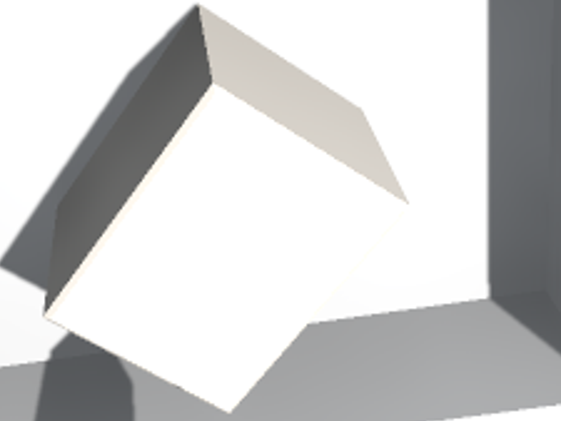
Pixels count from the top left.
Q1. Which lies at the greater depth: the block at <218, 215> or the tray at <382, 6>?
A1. The tray

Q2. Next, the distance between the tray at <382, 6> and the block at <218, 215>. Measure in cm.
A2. Approx. 5.7cm

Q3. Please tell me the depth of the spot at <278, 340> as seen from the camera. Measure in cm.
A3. Approx. 17.9cm

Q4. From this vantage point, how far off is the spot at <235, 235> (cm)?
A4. Approx. 16.8cm

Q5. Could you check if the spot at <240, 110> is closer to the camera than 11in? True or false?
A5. True

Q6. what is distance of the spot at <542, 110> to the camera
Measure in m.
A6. Approx. 0.212m

